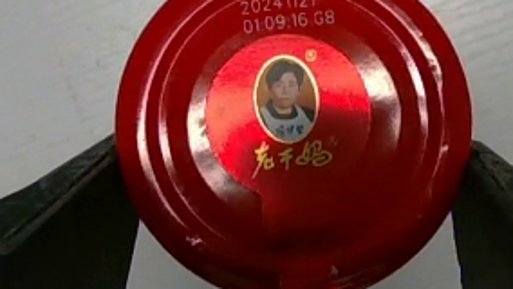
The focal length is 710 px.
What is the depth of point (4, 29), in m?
0.296
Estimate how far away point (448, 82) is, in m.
0.132
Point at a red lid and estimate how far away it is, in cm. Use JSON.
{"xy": [293, 116], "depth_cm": 12.8}
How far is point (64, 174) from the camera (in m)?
0.118
